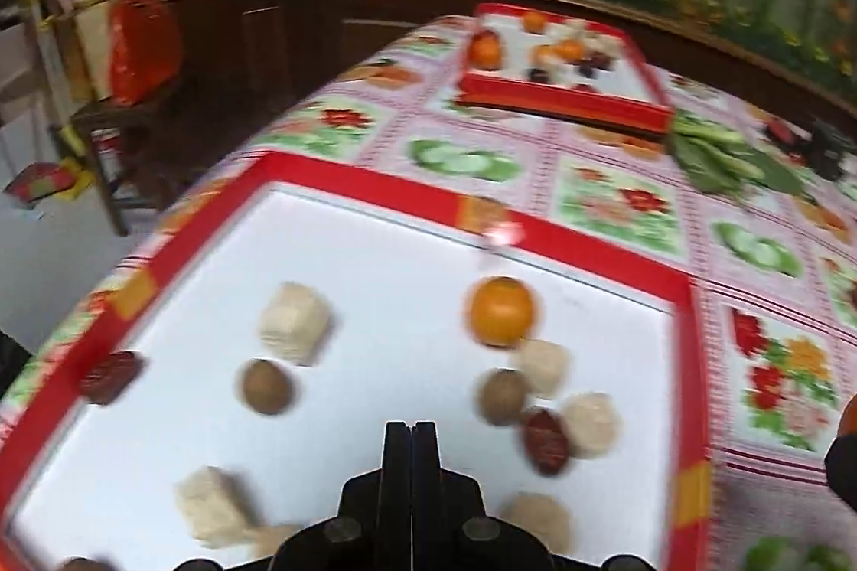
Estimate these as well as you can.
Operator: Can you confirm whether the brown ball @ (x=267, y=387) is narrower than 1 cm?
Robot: No.
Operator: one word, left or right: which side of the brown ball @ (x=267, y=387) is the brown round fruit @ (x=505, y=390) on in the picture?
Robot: Right.
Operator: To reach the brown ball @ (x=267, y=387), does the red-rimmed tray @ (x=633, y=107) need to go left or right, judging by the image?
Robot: Left.
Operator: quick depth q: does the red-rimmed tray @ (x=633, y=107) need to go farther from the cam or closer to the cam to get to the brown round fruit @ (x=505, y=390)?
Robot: Closer.
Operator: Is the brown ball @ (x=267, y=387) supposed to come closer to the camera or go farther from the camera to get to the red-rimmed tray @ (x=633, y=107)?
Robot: Farther.
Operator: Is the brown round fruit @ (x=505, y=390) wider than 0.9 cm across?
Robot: Yes.
